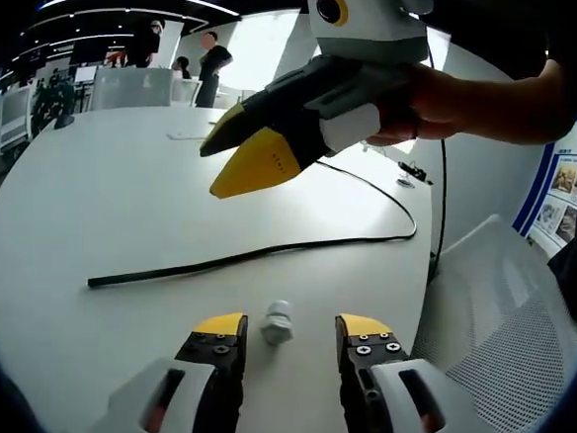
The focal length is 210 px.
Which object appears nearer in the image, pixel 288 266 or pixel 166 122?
pixel 288 266

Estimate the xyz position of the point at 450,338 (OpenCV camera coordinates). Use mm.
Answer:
(213, 159, 177)

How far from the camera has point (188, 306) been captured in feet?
0.440

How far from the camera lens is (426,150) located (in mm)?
1857

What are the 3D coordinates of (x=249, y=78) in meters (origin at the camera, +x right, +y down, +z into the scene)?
(-0.763, -2.686, 3.377)

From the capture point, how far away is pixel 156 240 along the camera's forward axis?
0.174 metres

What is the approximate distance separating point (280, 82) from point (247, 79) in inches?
167.23

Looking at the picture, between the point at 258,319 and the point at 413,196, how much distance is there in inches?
32.54

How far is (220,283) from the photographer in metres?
0.165

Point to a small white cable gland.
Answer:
(277, 320)

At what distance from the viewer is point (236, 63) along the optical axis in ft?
11.489

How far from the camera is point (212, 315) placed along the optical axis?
0.137m

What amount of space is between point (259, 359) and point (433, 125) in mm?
221

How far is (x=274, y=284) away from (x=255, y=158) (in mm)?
120

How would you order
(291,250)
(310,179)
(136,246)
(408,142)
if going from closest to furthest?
(136,246) → (291,250) → (310,179) → (408,142)

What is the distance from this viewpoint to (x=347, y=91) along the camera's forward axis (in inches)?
3.86

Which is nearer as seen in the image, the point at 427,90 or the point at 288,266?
the point at 427,90

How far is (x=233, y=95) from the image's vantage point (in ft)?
11.702
